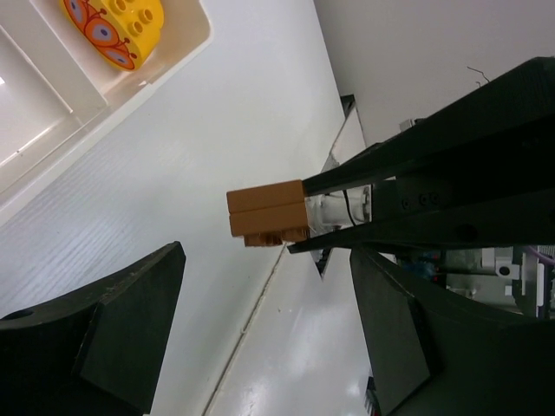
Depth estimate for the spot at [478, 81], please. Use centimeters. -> 65.5 cm
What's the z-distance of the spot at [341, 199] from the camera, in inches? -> 21.6 in
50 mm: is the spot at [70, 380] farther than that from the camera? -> Yes
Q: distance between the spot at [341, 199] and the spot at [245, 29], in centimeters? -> 28.2 cm
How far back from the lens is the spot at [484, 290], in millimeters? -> 4180 mm
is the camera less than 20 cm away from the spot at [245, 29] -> No
